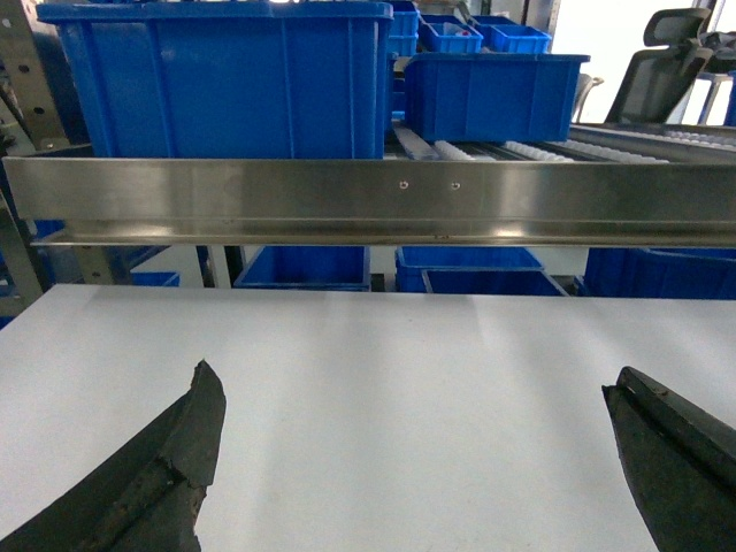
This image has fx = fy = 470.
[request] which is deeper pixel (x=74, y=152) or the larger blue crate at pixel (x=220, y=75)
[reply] pixel (x=74, y=152)
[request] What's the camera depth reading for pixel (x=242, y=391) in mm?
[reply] 461
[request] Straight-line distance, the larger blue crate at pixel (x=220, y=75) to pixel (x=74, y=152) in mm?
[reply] 252
